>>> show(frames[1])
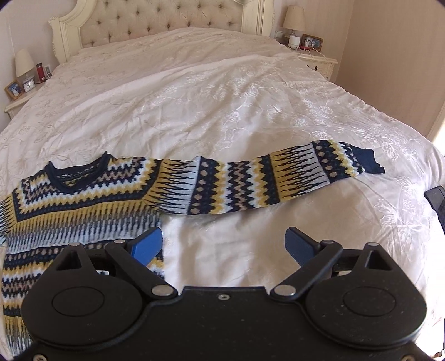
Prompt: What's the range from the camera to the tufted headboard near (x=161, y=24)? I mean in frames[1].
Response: approximately 117.2cm

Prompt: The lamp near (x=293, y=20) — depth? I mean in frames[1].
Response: approximately 126.4cm

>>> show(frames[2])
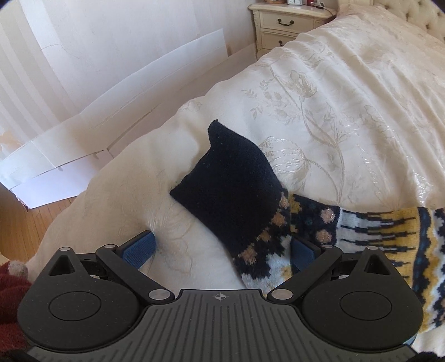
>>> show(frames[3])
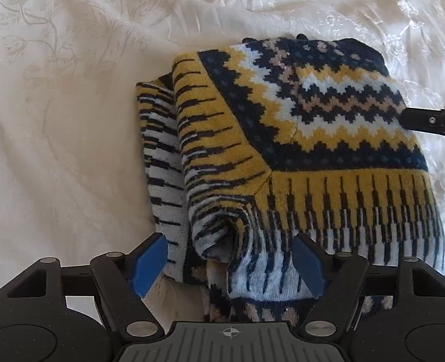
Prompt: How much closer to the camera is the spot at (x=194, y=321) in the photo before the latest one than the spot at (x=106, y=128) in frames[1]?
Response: 43.3cm

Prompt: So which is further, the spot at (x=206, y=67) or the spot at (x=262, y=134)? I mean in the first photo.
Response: the spot at (x=206, y=67)

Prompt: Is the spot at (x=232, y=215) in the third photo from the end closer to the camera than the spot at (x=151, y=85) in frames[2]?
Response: yes

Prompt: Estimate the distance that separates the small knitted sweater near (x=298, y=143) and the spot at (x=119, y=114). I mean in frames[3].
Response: approximately 13.1cm

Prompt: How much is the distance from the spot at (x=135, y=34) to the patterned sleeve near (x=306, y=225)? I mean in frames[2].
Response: approximately 92.3cm

